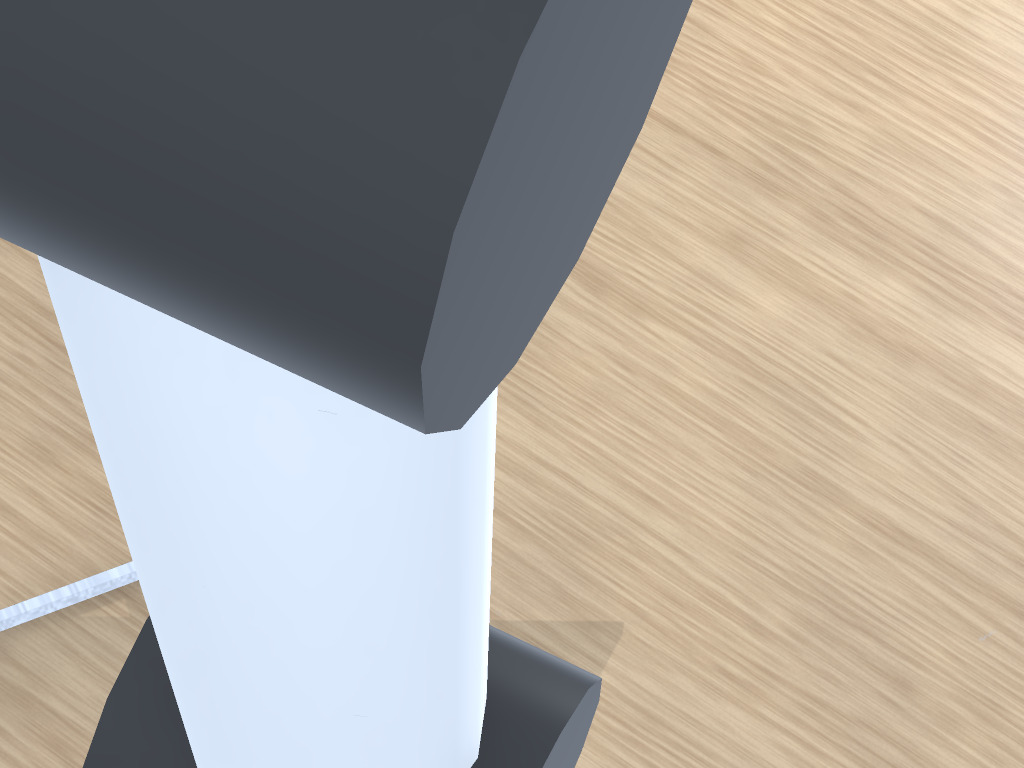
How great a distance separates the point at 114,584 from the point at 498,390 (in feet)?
0.417

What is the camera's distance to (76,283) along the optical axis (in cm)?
29.5

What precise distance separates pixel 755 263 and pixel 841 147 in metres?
0.057

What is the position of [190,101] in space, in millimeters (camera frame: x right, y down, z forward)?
(-28, -25, 236)

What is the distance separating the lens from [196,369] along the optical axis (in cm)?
29.9

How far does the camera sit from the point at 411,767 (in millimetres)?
457

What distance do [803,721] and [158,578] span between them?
0.368 meters

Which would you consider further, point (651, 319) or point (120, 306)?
point (651, 319)

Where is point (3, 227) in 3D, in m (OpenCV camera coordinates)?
(-0.050, -0.015, 0.263)

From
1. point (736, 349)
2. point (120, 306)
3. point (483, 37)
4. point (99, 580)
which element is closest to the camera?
point (483, 37)

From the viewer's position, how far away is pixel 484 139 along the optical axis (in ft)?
0.752

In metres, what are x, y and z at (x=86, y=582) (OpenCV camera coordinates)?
(-0.114, 0.053, 0.716)

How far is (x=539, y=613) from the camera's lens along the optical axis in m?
0.731

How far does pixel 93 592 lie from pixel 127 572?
0.034 feet

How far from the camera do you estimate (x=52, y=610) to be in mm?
712

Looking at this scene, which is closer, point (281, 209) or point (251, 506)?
point (281, 209)

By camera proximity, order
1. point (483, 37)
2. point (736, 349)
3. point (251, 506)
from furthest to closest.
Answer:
point (736, 349), point (251, 506), point (483, 37)

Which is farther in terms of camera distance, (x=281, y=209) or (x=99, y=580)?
(x=99, y=580)

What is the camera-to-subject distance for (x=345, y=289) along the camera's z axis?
24.1cm

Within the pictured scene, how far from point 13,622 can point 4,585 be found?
1.4 cm

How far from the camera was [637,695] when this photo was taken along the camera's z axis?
0.720 m

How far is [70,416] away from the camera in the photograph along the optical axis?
0.751 m

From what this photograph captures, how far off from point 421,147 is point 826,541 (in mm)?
536
